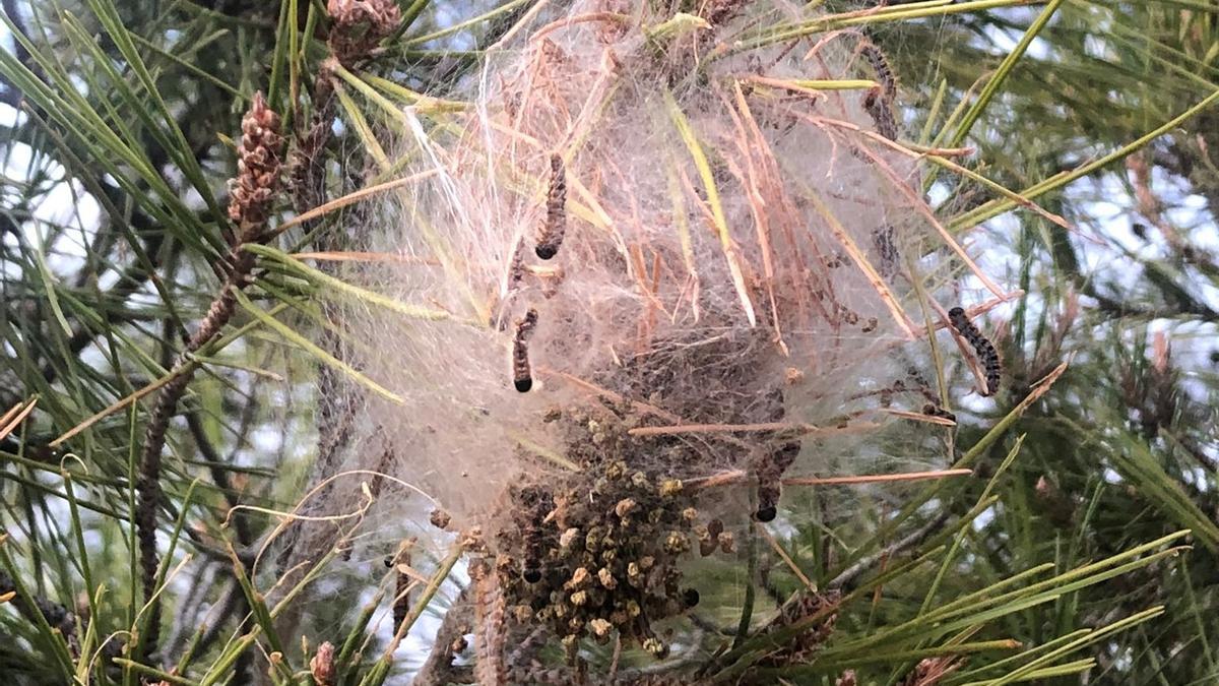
- At what distance from the camera does the dark brown caterpillar seen at (x=554, y=211) appear in cm? Format: JSON
- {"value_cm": 39.2}
- At what distance from the camera does pixel (x=604, y=156) appear in cm? Format: JSON
- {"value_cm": 43.8}
- At what distance from the camera does the clumped debris in nest appear in cm? Format: JSON
- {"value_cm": 43.1}
- At what distance from the camera does the yellowed pine needle seen at (x=756, y=198) appear in cm? Format: JSON
- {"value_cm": 41.0}
- At what distance from the camera does the pine cone seen at (x=256, y=170) appear in cm? Format: JSON
- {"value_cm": 44.5}
